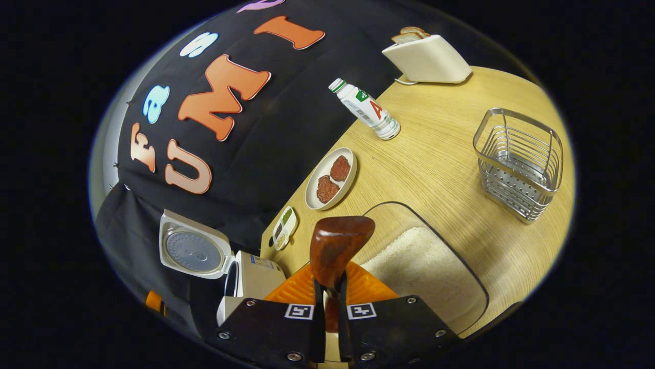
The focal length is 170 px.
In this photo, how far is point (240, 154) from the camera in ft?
2.025

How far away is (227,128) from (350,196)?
0.560 metres

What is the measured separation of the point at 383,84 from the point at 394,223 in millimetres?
641

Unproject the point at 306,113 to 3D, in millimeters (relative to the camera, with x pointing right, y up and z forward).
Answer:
(-84, 329, 574)

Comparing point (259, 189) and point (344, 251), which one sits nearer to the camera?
point (344, 251)

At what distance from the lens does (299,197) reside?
64.5cm

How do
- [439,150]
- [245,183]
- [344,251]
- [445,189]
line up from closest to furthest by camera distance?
[344,251]
[445,189]
[439,150]
[245,183]

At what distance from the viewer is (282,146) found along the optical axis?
64.3 cm

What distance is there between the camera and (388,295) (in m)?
0.078

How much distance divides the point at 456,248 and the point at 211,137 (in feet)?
2.720

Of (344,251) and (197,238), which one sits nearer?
(344,251)

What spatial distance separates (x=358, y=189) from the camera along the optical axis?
0.385 metres

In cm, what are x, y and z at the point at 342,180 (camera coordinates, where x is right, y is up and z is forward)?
(3.8, 2.1, 43.2)

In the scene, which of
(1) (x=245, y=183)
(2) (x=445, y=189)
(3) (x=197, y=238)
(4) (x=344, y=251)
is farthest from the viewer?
(1) (x=245, y=183)

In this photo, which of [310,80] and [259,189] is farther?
[259,189]

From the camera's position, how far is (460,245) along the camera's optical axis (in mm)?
147

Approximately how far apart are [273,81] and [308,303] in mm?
679

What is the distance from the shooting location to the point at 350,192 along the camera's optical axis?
0.405 metres

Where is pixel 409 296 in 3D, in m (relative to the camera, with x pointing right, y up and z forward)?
(0.047, -0.072, 0.066)

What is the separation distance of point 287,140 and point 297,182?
0.240m

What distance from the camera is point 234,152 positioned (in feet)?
1.987

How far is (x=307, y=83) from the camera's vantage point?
1.621 feet

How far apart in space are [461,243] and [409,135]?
0.280m
